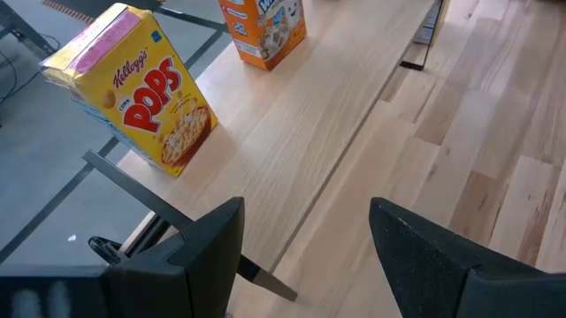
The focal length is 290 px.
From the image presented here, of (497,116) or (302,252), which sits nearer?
(302,252)

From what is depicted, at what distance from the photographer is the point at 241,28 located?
280 mm

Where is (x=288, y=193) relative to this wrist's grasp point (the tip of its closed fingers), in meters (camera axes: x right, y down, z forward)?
(-0.007, 0.007, 0.131)

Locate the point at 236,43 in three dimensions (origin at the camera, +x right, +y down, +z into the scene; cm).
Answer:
(-5.2, -12.7, 30.9)

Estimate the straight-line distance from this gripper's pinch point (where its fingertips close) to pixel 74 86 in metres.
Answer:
0.164

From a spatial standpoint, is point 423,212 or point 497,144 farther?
point 497,144

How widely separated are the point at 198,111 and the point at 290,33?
0.135 meters

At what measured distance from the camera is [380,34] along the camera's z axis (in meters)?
0.314

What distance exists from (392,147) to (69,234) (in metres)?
1.689

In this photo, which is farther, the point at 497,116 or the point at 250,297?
the point at 497,116

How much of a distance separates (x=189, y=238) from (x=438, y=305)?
6.2cm

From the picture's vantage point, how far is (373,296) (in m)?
0.320

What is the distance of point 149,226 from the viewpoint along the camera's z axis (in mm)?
397

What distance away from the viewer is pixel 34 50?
242.1 centimetres

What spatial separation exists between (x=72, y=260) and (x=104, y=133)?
77.5 cm

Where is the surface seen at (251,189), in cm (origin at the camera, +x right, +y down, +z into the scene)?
(-2.9, 2.4, 24.8)

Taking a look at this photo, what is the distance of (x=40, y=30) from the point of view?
2.578 meters

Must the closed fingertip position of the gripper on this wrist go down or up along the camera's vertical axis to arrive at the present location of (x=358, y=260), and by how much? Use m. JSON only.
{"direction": "down", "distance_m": 0.099}

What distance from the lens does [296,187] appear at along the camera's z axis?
241 millimetres

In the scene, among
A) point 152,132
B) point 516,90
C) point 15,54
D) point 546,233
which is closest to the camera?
point 152,132

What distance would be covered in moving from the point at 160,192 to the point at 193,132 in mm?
62

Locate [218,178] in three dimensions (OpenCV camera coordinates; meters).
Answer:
(-0.060, 0.016, 0.259)

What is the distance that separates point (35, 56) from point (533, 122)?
3.279 m

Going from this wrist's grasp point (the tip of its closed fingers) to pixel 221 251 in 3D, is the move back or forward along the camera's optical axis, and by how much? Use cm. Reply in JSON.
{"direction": "back", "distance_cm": 3.1}

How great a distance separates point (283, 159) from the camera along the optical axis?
10.12 inches

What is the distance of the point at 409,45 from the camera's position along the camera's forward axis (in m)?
0.304

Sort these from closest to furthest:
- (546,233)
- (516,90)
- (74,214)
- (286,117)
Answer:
1. (286,117)
2. (546,233)
3. (516,90)
4. (74,214)
